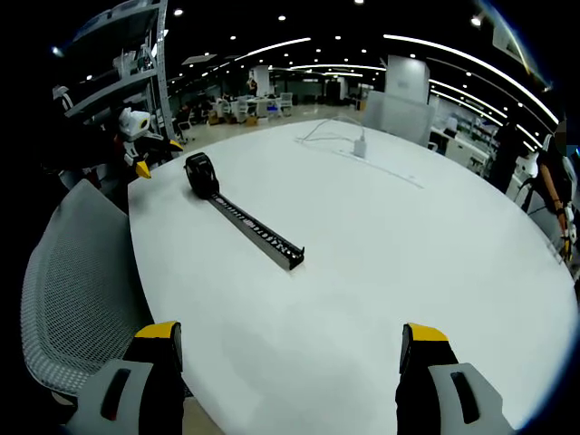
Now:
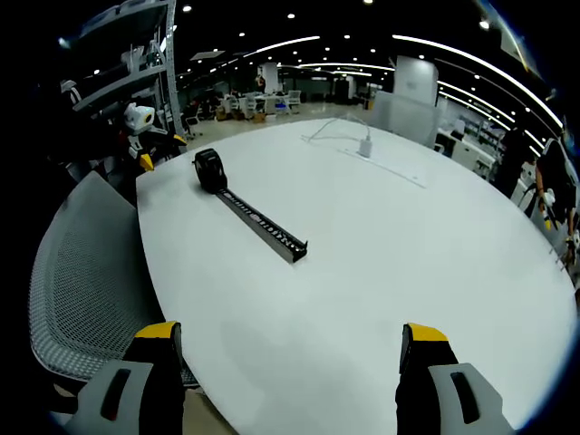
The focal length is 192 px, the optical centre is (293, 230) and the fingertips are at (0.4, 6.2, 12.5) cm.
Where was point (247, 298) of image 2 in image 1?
[243, 307]
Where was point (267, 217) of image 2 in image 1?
[261, 223]
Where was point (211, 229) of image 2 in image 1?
[204, 236]
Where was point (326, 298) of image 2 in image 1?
[326, 305]
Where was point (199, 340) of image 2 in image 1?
[195, 349]
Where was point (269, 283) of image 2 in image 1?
[265, 291]
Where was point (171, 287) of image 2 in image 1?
[164, 297]
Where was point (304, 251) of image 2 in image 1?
[301, 258]
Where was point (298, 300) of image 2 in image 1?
[296, 308]
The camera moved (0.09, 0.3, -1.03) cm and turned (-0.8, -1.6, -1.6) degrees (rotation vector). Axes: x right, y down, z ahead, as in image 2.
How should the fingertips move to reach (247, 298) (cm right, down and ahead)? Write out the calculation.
Match in image 1: (243, 307)
Lens distortion: small
With the camera's turn undone = (243, 307) rotated by (0.8, 1.6, 1.6) degrees = (247, 302)
Shift in y = 302 - 298 = 4 px, too small to triangulate
Depth ≈ 19.5 cm
Right of the camera ≈ -4.9 cm
Down from the camera ≈ 7.3 cm
From the fingertips = (right, down, depth) - fingertips = (-4.9, 7.3, 19.5) - (0.4, 6.2, 12.5) = (-5.3, 1.1, 7.0) cm
Would closing now pinch that exact spot? no
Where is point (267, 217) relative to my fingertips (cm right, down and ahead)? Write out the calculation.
Match in image 1: (261, 223)
Lens distortion: small
With the camera's turn undone = (261, 223) rotated by (0.8, 1.6, 1.6) degrees = (267, 220)
Shift in y = 220 - 217 = 3 px, too small to triangulate
Depth ≈ 28.4 cm
Right of the camera = (x - centre x) · depth / focal length = (267 - 293) · 28.4 / 192 = -3.8 cm
Down from the camera = (y - centre y) · depth / focal length = (217 - 230) · 28.4 / 192 = -1.9 cm
From the fingertips = (right, down, depth) - fingertips = (-3.8, -1.9, 28.4) - (0.4, 6.2, 12.5) = (-4.2, -8.1, 15.9) cm
Would closing now pinch that exact spot? no
